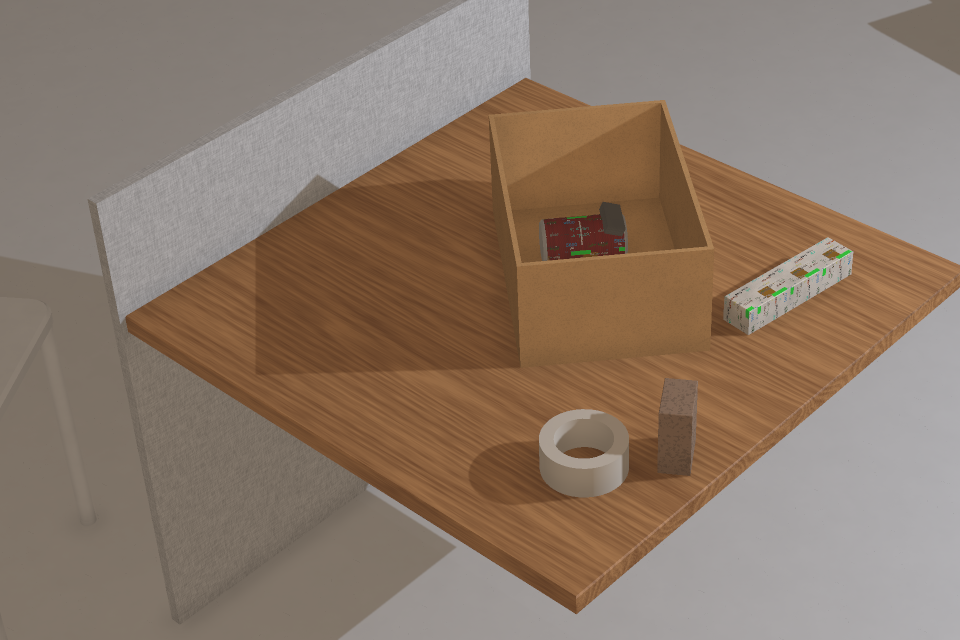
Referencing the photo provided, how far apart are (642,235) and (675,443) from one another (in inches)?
20.58

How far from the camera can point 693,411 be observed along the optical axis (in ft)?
7.713

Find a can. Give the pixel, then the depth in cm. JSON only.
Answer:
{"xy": [578, 238], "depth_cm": 272.1}

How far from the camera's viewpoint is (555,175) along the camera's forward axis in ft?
9.340

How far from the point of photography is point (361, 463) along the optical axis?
2.444 m

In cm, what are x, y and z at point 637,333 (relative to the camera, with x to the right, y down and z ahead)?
(21.2, 1.8, 256.6)

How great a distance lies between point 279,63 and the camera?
14.816ft

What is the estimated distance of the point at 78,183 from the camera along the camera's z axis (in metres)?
4.139

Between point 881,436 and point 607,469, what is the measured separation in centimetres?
116.4

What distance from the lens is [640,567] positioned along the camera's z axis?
10.327 feet

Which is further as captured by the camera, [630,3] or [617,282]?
[630,3]

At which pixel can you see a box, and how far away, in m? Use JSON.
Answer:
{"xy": [677, 426], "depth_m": 2.352}

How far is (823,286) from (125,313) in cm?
99.0

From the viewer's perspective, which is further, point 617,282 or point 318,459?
point 318,459

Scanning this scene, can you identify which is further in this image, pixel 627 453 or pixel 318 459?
pixel 318 459

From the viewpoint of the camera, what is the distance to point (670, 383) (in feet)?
7.837

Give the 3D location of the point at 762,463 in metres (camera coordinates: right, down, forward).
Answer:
(0.495, 0.251, 3.336)

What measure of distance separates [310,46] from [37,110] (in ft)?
2.175

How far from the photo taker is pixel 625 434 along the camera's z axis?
94.24 inches
